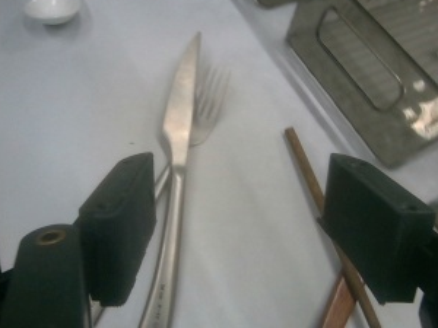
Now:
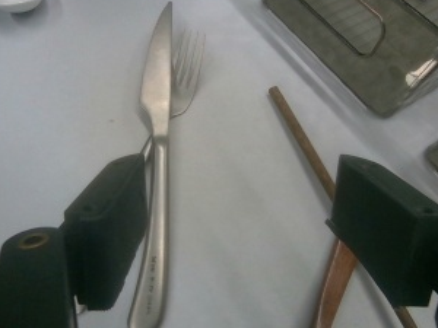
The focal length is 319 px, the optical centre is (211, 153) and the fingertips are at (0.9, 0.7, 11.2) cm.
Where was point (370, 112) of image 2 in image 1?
[377, 161]
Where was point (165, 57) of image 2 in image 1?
[190, 87]
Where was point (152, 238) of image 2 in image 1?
[163, 265]
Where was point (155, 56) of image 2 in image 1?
[180, 84]
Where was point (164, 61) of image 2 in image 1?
[188, 91]
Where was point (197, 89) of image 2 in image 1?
[217, 121]
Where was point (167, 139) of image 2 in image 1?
[184, 169]
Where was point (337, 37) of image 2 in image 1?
[355, 86]
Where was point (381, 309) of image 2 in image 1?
out of view
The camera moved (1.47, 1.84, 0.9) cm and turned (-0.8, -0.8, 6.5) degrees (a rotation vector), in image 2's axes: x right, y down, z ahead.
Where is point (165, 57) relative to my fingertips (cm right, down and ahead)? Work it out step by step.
In image 1: (190, 87)
Lens distortion: small
Without the rotation = (190, 87) rotated by (0.8, 0.8, -6.5) degrees = (187, 85)
Disparity in y = 85 - 57 = 28 px
Pixels from centre = 85 - 153 = -68 px
Depth = (focal length * move down - pixels from centre * move ahead) / disparity = (319 * 1.84 - (-68) * 0.9) / 28 = (586.96 - (-61.2)) / 28 = 648.16 / 28 = 23.1 cm
Right of the camera = (x - centre x) * depth / focal length = (165 - 211) * 23.1 / 319 = -3.3 cm
Down from the camera = (y - centre y) * depth / focal length = (57 - 153) * 23.1 / 319 = -7.0 cm
Offset = (right, down, depth) - fingertips = (-3.3, -7.0, 23.1) - (0.9, 0.7, 11.2) = (-4.2, -7.7, 11.9) cm
Between the fingers? no
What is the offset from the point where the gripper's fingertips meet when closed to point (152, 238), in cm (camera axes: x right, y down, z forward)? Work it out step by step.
In image 1: (163, 265)
Lens distortion: small
Without the rotation = (163, 265) rotated by (0.8, 0.8, -6.5) degrees = (180, 264)
Disparity in x = 180 - 152 = 28 px
Pixels from centre = 180 - 211 = -31 px
Depth = (focal length * move right - pixels from centre * move ahead) / disparity = (319 * 1.47 - (-31) * 0.9) / 28 = (468.93 - (-27.9)) / 28 = 496.83 / 28 = 17.7 cm
Right of the camera = (x - centre x) * depth / focal length = (152 - 211) * 17.7 / 319 = -3.3 cm
Down from the camera = (y - centre y) * depth / focal length = (238 - 153) * 17.7 / 319 = 4.7 cm
Offset = (right, down, depth) - fingertips = (-3.3, 4.7, 17.7) - (0.9, 0.7, 11.2) = (-4.2, 4.0, 6.5) cm
Between the fingers? no
